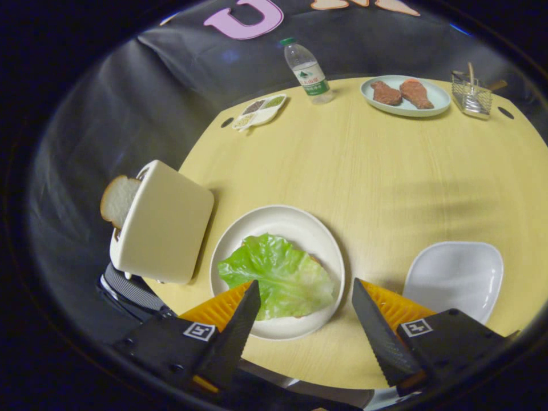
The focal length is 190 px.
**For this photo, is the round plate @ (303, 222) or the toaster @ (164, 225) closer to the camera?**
round plate

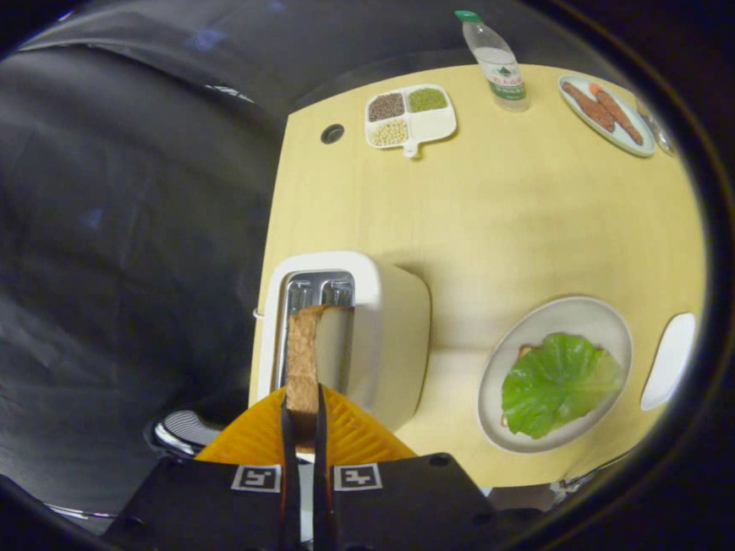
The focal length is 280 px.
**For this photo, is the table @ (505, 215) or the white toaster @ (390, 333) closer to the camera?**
white toaster

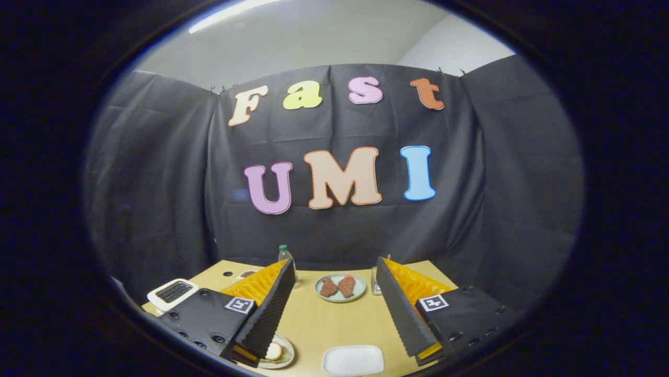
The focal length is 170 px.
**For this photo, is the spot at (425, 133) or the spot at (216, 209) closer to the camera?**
spot at (425, 133)

